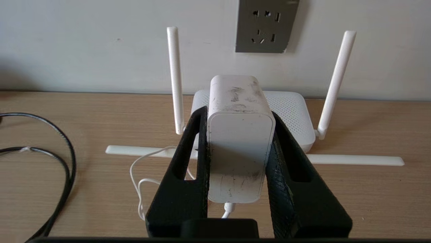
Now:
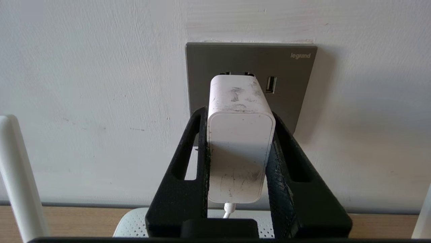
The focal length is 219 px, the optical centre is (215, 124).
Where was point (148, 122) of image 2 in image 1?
[217, 42]
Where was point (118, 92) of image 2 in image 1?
[204, 25]
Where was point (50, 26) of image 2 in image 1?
out of view
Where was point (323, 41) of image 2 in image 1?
out of view
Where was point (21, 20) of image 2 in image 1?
out of view
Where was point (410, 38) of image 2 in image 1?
out of view
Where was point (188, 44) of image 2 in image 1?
out of view
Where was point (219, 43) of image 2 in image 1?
out of view
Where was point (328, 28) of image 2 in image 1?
out of view
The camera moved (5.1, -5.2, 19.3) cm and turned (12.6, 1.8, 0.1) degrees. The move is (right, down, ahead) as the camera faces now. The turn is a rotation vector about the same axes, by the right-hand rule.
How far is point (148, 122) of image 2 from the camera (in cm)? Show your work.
Match in image 1: (217, 42)
Lens distortion: small
Without the rotation = (217, 42) rotated by (-12.6, -1.8, -0.1) degrees = (210, 93)
Parallax in x = 210 - 148 = 62 px
Pixels from centre = 210 - 215 = -5 px
Depth = (focal length * move right - pixels from centre * move ahead) / parallax = (219 * 5.1 - (-5) * 19.3) / 62 = (1116.9 - (-96.5)) / 62 = 1213.4 / 62 = 19.6 cm
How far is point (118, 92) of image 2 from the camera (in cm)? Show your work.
Match in image 1: (204, 25)
Lens distortion: small
Without the rotation = (204, 25) rotated by (-12.6, -1.8, -0.1) degrees = (198, 78)
Parallax in x = 198 - 118 = 80 px
Pixels from centre = 198 - 215 = -17 px
Depth = (focal length * move right - pixels from centre * move ahead) / parallax = (219 * 5.1 - (-17) * 19.3) / 80 = (1116.9 - (-328.1)) / 80 = 1445 / 80 = 18.1 cm
